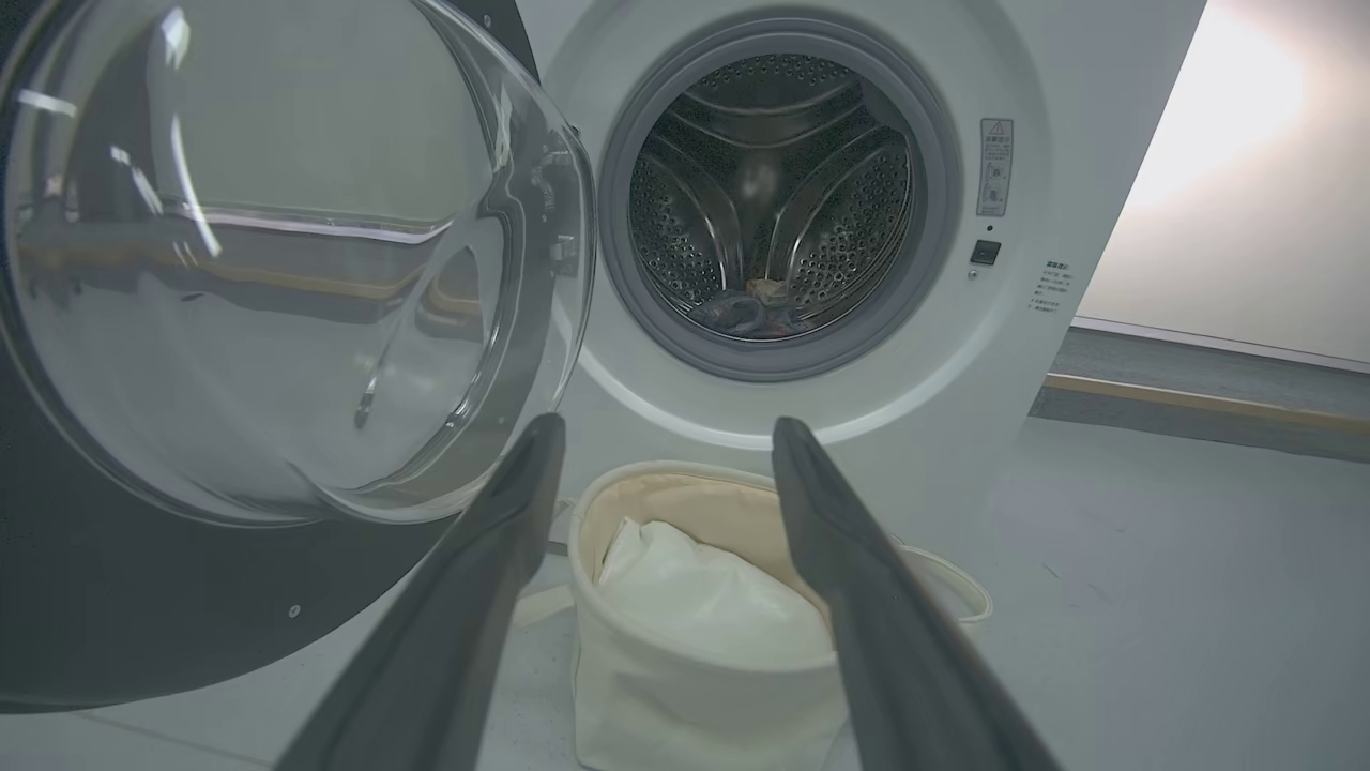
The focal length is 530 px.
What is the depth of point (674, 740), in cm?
45.1
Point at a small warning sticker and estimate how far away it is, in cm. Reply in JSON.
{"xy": [996, 130], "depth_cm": 44.4}
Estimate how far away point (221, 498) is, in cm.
24.5
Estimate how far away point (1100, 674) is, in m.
0.64
